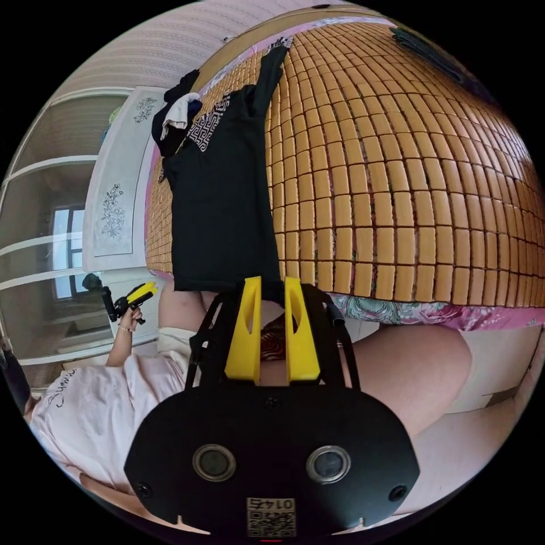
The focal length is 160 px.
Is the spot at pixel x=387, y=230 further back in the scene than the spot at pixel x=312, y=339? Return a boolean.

true

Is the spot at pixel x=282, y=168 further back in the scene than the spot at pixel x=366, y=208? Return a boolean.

true

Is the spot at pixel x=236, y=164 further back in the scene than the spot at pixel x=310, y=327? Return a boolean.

true

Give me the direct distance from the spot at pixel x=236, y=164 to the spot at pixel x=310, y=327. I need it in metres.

0.340 m

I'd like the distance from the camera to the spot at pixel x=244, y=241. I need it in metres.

0.280 m

